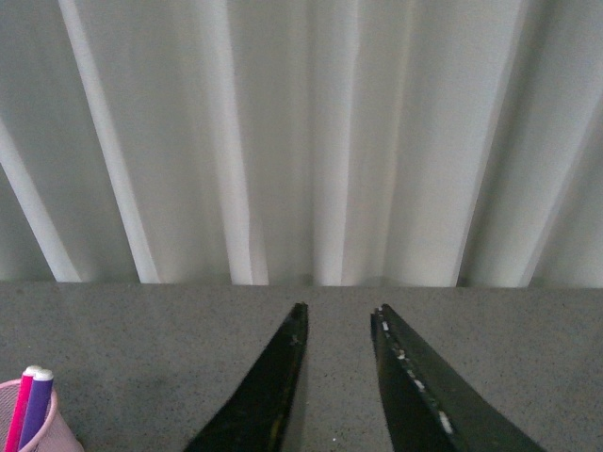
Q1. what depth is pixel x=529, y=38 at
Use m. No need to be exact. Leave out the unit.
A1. 0.44

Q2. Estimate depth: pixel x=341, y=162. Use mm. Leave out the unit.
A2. 495

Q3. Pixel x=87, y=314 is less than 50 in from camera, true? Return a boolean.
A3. True

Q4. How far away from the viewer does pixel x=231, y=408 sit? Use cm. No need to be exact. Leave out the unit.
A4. 6

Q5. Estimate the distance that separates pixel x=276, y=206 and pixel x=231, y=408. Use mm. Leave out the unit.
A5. 508

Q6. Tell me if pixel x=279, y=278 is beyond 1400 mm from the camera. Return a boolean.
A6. False

